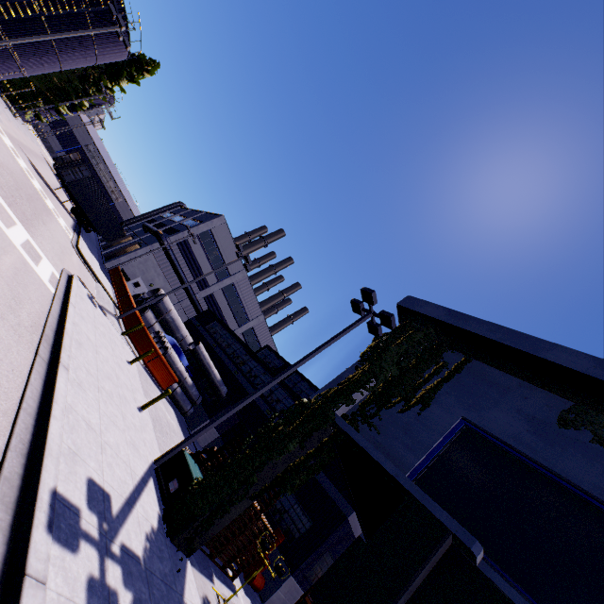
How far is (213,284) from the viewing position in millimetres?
41719

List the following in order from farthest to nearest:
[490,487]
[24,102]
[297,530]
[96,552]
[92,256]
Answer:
[24,102] → [92,256] → [297,530] → [490,487] → [96,552]

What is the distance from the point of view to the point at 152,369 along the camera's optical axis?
20.1 m

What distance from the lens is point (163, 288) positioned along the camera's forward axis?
38375 mm

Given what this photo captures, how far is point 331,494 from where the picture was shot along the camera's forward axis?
1627 cm

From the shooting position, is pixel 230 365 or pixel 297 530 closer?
pixel 297 530

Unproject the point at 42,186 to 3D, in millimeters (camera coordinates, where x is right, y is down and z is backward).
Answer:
(-20655, -9217, -24078)

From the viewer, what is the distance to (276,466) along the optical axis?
336 inches

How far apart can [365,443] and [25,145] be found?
39.9 metres

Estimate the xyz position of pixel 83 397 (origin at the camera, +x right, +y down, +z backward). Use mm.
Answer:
(-5222, 2290, -7219)

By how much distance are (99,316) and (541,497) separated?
17.2 m

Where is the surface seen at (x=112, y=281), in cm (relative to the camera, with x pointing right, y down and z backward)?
(-1854, -199, -2959)

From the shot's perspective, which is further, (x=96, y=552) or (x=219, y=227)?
(x=219, y=227)

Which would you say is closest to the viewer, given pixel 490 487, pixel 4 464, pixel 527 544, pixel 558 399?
pixel 4 464

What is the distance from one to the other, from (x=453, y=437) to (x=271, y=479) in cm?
517

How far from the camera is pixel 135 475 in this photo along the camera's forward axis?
754cm

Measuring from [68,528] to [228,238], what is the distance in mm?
39397

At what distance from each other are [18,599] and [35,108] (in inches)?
1942

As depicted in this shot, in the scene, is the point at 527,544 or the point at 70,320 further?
the point at 70,320

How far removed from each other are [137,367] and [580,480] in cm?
1877

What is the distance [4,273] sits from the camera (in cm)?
773

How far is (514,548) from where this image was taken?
6.02 m

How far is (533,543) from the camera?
6012 millimetres
